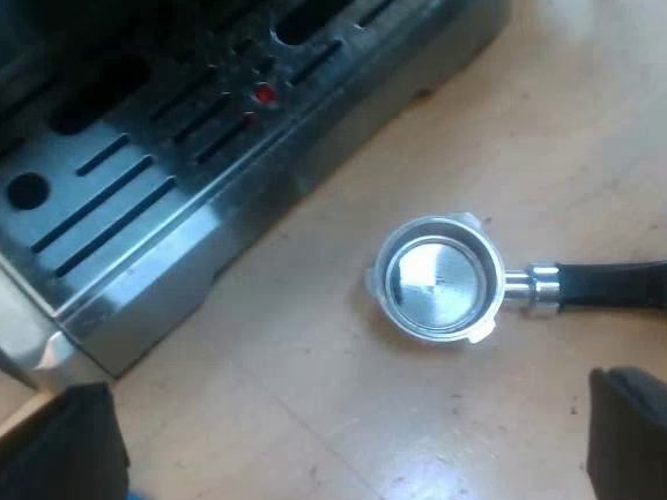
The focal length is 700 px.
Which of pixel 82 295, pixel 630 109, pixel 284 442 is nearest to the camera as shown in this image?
pixel 82 295

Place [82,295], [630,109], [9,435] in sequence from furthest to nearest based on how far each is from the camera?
[630,109]
[82,295]
[9,435]

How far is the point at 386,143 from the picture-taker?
0.395 m

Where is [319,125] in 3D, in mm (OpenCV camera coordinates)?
(-7, -60, 337)

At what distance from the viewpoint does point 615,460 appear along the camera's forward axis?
108mm

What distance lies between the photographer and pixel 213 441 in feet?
1.079

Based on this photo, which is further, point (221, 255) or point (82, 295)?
point (221, 255)

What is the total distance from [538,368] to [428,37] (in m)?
0.176

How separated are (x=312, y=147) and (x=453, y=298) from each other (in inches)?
3.95

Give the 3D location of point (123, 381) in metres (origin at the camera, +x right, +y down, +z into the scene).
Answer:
(-0.101, 0.064, 0.338)

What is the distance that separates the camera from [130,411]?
0.333 meters

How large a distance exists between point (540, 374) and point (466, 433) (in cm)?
4.8

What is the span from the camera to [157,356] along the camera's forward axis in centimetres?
34.3

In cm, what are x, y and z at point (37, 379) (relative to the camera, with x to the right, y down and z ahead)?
(-12.9, 5.7, 30.8)

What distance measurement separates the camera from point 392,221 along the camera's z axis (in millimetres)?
377

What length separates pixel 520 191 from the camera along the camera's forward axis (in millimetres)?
387

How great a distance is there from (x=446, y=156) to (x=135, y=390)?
20.7 centimetres

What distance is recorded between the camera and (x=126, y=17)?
1.152 feet

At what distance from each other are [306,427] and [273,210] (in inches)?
4.20

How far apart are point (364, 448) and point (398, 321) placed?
0.204 feet

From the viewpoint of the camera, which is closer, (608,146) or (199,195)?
(199,195)

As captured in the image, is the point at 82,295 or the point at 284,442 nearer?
the point at 82,295

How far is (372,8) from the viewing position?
36.1 centimetres
